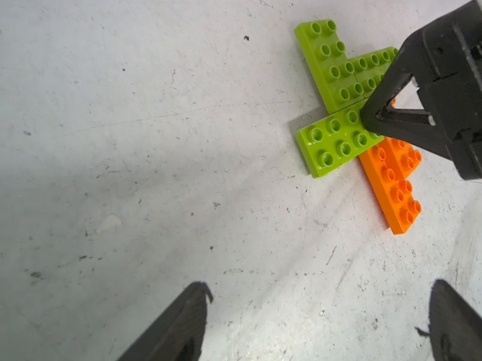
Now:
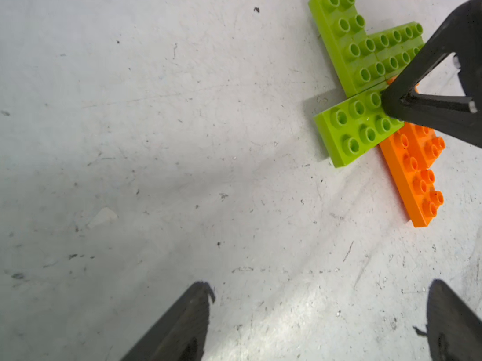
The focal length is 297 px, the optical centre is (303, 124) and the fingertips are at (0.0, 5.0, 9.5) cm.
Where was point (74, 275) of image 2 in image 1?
[84, 274]
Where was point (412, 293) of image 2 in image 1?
[392, 295]
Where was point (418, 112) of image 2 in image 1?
[390, 126]
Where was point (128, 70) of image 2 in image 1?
[132, 94]
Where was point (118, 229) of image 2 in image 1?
[122, 234]
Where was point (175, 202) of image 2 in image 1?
[173, 210]
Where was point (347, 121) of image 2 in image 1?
[322, 137]
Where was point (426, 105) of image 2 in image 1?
[397, 119]
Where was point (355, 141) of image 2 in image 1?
[329, 155]
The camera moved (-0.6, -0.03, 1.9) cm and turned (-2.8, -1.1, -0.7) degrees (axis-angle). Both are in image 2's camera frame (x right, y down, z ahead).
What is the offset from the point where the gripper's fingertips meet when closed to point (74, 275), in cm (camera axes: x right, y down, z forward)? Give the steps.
Same point in image 1: (84, 274)
Lens distortion: small
With the camera's turn undone = (84, 274) rotated by (2.8, 1.1, 0.7) degrees = (96, 252)
Disparity in y = 252 − 275 = -23 px
Pixels from centre = 252 − 124 = 128 px
Depth = (focal length × move down − pixels from centre × move ahead) / disparity = (297 × (-0.03) − 128 × 1.9) / (-23) = (-8.91 − 243.2) / (-23) = -252.11 / (-23) = 11.0 cm
Right of the camera ≈ -8.5 cm
Down from the camera ≈ 5.3 cm
Offset = (right, down, depth) − fingertips = (-8.5, 5.3, 11.0) − (0.0, 5.0, 9.5) = (-8.5, 0.3, 1.5) cm
Would closing now pinch that exact spot? no
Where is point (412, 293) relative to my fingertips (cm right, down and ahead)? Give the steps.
Same point in image 1: (392, 295)
Lens distortion: small
With the camera's turn undone = (392, 295) rotated by (2.8, 1.1, 0.7) degrees = (394, 278)
Disparity in x = 394 − 412 = -18 px
Pixels from centre = 394 − 303 = 91 px
Depth = (focal length × move right − pixels from centre × move ahead) / disparity = (297 × (-0.6) − 91 × 1.9) / (-18) = (-178.2 − 172.9) / (-18) = -351.1 / (-18) = 19.5 cm
Right of the camera ≈ 7.1 cm
Down from the camera ≈ 10.4 cm
Offset = (right, down, depth) − fingertips = (7.1, 10.4, 19.5) − (0.0, 5.0, 9.5) = (7.1, 5.4, 10.0) cm
Would closing now pinch that exact spot? no
